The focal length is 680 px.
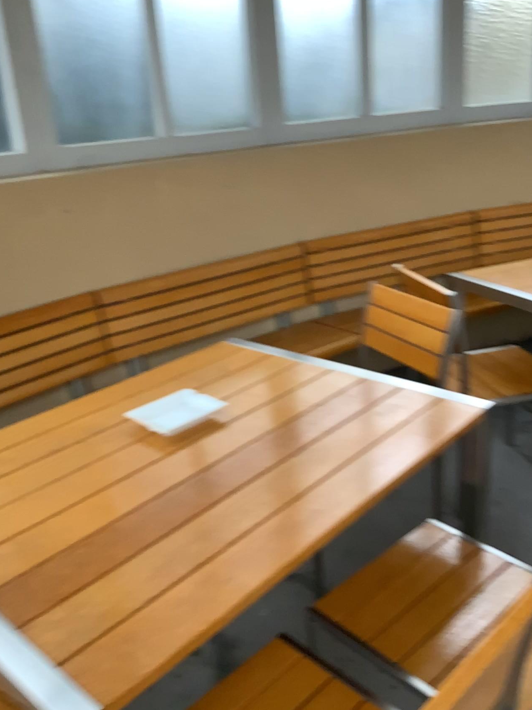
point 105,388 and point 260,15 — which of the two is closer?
point 105,388

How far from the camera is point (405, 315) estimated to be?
7.09 ft

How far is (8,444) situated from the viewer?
159cm

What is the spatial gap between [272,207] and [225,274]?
439 millimetres

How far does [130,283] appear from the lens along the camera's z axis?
281 centimetres

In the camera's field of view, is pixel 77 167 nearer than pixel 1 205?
No

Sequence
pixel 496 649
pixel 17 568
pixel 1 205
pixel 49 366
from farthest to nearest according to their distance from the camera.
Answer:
pixel 49 366 → pixel 1 205 → pixel 17 568 → pixel 496 649

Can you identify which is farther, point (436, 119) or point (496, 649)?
point (436, 119)

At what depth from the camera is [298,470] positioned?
141cm

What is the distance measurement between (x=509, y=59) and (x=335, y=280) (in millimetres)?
1632

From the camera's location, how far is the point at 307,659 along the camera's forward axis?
159cm

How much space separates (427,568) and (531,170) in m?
3.00

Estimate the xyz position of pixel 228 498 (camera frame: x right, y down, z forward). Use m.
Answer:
(-0.07, 0.28, 1.33)

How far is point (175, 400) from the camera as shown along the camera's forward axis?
1.73m

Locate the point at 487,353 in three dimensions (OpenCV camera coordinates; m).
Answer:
(0.87, -0.01, 2.68)

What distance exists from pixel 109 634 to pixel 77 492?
16.3 inches

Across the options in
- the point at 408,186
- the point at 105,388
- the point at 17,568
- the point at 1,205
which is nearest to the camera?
the point at 17,568

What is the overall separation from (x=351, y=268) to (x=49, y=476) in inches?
92.2

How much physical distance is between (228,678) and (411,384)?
0.87 m

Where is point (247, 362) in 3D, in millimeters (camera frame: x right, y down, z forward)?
(-53, 22, 1967)

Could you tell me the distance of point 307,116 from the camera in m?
3.33

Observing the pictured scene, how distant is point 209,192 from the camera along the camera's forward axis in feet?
9.88

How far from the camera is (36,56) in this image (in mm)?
2534
